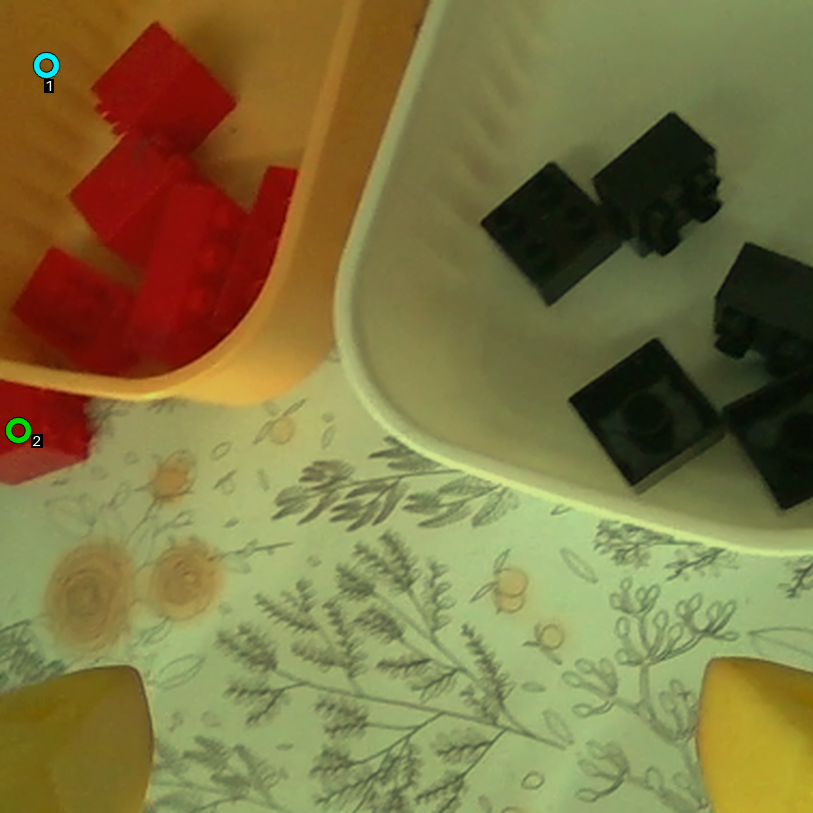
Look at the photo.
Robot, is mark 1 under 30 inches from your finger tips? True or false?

True

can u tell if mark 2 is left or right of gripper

Left

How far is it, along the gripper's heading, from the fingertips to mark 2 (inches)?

7.9 inches

